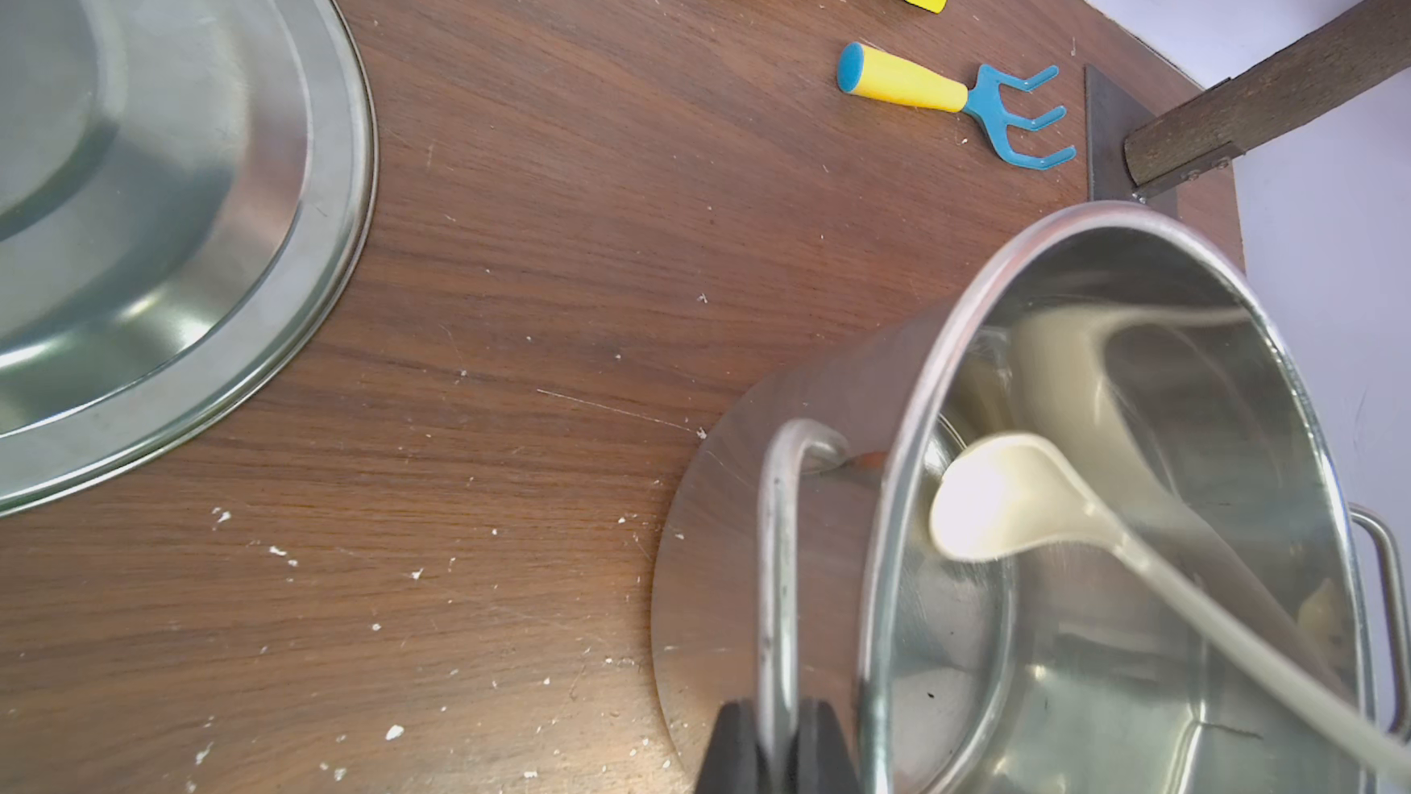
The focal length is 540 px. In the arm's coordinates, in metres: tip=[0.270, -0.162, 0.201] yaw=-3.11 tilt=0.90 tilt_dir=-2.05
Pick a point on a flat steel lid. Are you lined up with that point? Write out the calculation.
Flat steel lid: pixel (167, 173)
Going straight down, the gripper lands at: (561, 626)
Offset right in the picture ≈ -0.153 m
Offset up in the picture ≈ 0.151 m
Picture right, in the arm's axes = (cos(yaw), sin(yaw)) = (cos(-3.11), sin(-3.11)) = (-1.000, -0.032)
Picture up, in the arm's axes = (-sin(yaw), cos(yaw)) = (0.032, -1.000)
Move = offset right · picture right + offset up · picture up = -0.153 · (-1.000, -0.032) + 0.151 · (0.032, -1.000) = (0.158, -0.146) m
Target = tip + move = (0.270, -0.162) + (0.158, -0.146) = (0.428, -0.308) m
Distance to move = √(0.158² + (-0.146)²) = 0.215 m
Lined up (within 0.02 m)? 0.215 ≥ 0.02, so no
